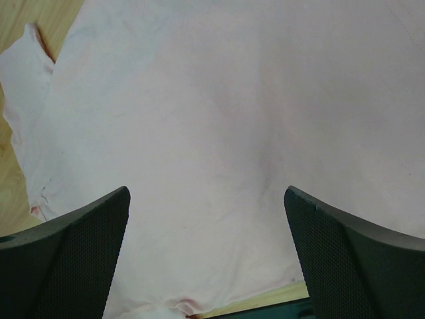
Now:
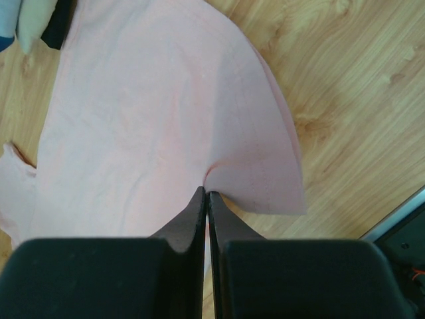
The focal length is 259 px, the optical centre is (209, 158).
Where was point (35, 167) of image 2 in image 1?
[54, 63]
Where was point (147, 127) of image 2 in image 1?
[200, 54]
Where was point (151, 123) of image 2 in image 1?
[207, 51]
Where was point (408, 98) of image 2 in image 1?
out of view
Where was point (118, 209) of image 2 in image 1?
[135, 139]
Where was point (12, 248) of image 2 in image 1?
[10, 142]
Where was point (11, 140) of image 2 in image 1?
[36, 22]
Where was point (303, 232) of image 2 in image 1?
hidden
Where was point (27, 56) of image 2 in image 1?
out of view
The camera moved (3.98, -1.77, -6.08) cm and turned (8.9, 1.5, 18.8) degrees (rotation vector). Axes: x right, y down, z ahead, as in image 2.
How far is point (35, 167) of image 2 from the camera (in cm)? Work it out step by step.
Same point in image 1: (54, 63)
Lens distortion: small
With the camera's turn undone = (54, 63) rotated by (-8.9, -1.5, -18.8) degrees = (34, 159)
Disparity in y = 159 - 167 = -8 px, too small to triangulate
Depth ≈ 49.1 cm
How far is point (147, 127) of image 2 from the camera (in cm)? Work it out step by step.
Same point in image 1: (200, 54)
Lens distortion: small
With the camera's turn undone = (200, 54) rotated by (-8.9, -1.5, -18.8) degrees = (169, 106)
Disparity in x = 169 - 147 = 22 px
Pixels from centre = 169 - 209 = -40 px
Depth = (focal length · move right - pixels from centre · move ahead) / disparity = (259 · 3.98 - (-40) · (-6.08)) / 22 = (1030.82 - 243.2) / 22 = 787.62 / 22 = 35.8 cm
